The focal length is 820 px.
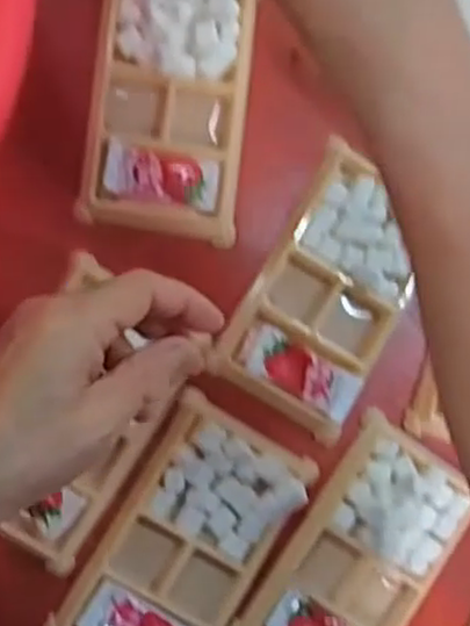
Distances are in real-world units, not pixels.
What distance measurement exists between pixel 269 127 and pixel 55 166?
110mm

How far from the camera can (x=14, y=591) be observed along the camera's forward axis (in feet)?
1.255

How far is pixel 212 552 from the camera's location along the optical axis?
15.79 inches

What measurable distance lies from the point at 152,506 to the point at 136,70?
0.707ft

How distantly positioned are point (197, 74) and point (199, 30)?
20mm

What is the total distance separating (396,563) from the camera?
42.1 cm

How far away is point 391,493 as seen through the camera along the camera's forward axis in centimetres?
41.8

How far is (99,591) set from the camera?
1.258 feet

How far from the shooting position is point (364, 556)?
1.387 ft

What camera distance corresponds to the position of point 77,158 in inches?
16.19

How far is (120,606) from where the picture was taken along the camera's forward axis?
385 mm

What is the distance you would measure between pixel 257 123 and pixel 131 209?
80mm

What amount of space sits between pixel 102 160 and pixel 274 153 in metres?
0.088

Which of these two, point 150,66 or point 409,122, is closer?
point 409,122

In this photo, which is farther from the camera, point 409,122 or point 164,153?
point 164,153

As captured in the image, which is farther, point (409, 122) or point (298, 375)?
point (298, 375)

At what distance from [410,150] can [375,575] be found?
24.1cm

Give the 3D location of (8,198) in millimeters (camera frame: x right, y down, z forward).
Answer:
(-111, -56, 403)

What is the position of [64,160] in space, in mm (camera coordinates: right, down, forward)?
(-85, -75, 410)

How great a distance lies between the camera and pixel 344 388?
1.362 feet

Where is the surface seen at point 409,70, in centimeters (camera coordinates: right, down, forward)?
(5.4, -7.6, 27.0)
